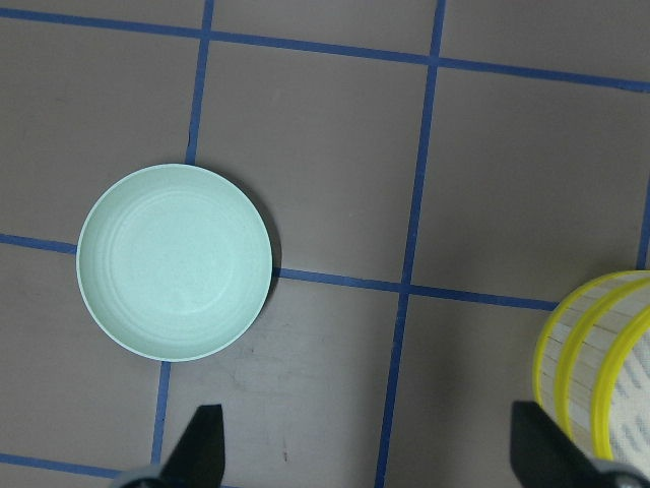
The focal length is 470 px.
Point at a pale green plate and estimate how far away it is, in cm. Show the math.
Pixel: (175, 248)
Endpoints: (76, 262), (271, 262)
Size in the image = 271 - 76 = 195 px
Physical size ≈ 20.0 cm
Depth = focal length · physical size / size in the image = 470 · 20.0 / 195 = 48.2 cm
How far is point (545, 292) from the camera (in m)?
0.497
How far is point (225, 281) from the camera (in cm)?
49.9
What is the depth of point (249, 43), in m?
0.499
